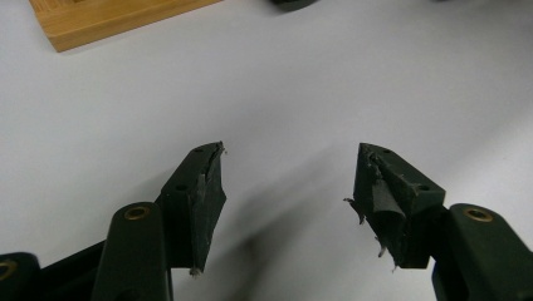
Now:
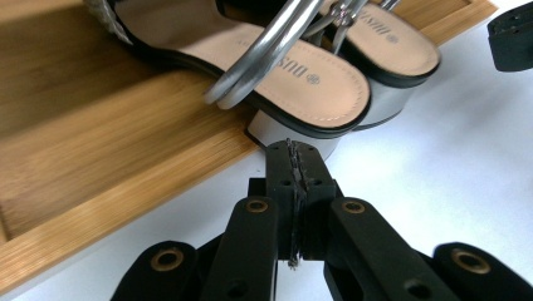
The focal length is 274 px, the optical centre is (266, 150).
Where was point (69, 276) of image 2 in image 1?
[127, 45]
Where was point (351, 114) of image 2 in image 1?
out of view
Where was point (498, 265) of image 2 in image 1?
on the gripper
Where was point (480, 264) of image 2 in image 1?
on the gripper
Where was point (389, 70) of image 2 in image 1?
out of view
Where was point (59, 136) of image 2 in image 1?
out of view
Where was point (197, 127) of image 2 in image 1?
out of view
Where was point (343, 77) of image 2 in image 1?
out of view
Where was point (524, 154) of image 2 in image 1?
out of view
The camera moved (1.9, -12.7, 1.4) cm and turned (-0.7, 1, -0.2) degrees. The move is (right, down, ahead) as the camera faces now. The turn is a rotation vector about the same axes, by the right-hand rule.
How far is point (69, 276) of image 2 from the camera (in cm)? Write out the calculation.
Same point in image 1: (127, 45)
Lens distortion: small
Without the rotation = (127, 45) rotated by (0.7, -1, 0.2) degrees = (121, 40)
Parallax in y = 40 - 276 = -236 px
Pixels from centre = 40 - 150 = -110 px
Depth = (focal length * move down - pixels from centre * move ahead) / parallax = (274 * (-12.7) - (-110) * 1.4) / (-236) = (-3479.8 - (-154)) / (-236) = -3325.8 / (-236) = 14.1 cm
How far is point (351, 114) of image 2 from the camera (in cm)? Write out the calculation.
Same point in image 1: out of view, so can't triangulate
Estimated depth ≈ 12.9 cm
